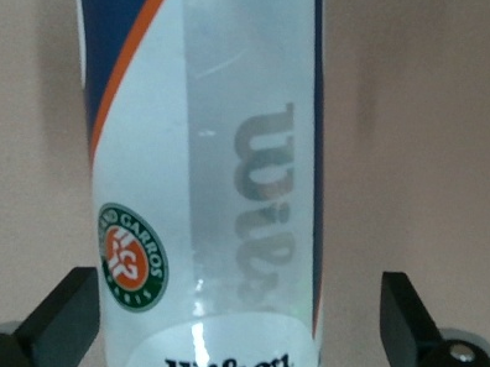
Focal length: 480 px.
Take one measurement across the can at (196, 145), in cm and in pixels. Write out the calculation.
Real size: about 6.7 cm
Edges: (88, 145), (323, 145)
Size in the image = 323 - 88 = 235 px
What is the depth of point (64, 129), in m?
0.19
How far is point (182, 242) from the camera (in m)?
0.12
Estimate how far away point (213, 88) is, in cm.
11.7
